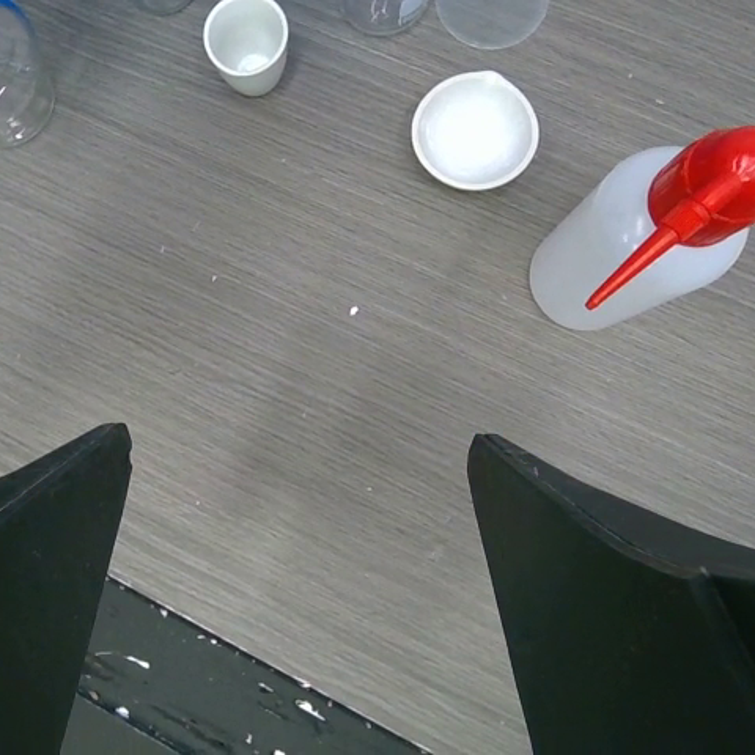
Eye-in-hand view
If I tell a helper to swap the bottle at column 642, row 250 with the small white cup at column 244, row 30, in which direction would they carry the bottle at column 642, row 250 across the image, right or left?
Left

With image x growing to the right, if the target is the small white cup at column 244, row 30 and the gripper is at the bottle at column 642, row 250, is the error (target x minus gripper x) positive or negative?
Negative

If someone wrongly assumed the small white cup at column 244, row 30 and the bottle at column 642, row 250 were equally far from the camera, would they underestimate or overestimate how big the small white cup at column 244, row 30 is compared with the bottle at column 642, row 250?
Underestimate

First claim: the small white cup at column 244, row 30 is closer to the camera than the bottle at column 642, row 250. Second claim: the bottle at column 642, row 250 is closer to the camera than the small white cup at column 244, row 30. Which should be rejected, the first claim or the second claim?
The first claim

